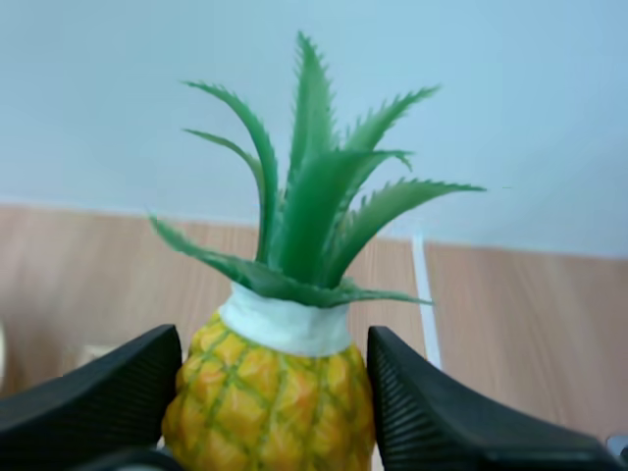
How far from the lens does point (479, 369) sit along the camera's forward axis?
1.140 ft

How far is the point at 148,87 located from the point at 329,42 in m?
0.130

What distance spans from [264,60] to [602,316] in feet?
1.356

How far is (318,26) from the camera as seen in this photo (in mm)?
219

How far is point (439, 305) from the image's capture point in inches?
14.95

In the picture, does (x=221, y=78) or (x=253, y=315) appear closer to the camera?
(x=253, y=315)

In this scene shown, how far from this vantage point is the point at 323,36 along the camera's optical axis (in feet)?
0.735

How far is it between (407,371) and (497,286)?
0.357 metres

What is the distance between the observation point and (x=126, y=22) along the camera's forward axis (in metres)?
0.222

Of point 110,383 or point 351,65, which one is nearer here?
point 110,383

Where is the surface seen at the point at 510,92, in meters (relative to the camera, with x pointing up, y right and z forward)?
(0.098, 0.129, 0.251)

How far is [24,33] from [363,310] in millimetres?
328

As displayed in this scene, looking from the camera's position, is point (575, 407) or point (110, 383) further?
point (575, 407)

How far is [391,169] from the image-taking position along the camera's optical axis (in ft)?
1.063

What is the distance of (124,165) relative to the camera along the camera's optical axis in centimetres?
33.7

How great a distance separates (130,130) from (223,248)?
0.142 m

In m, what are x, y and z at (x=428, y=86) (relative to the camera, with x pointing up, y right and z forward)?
(0.101, 0.074, 0.250)

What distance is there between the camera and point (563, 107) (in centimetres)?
25.9

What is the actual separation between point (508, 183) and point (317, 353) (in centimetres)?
29.9

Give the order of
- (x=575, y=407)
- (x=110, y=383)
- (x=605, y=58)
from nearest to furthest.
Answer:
(x=110, y=383)
(x=605, y=58)
(x=575, y=407)

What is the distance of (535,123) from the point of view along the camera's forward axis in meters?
0.272

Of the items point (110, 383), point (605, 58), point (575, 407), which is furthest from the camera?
point (575, 407)

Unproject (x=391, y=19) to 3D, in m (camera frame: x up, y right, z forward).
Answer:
(0.124, 0.042, 0.213)
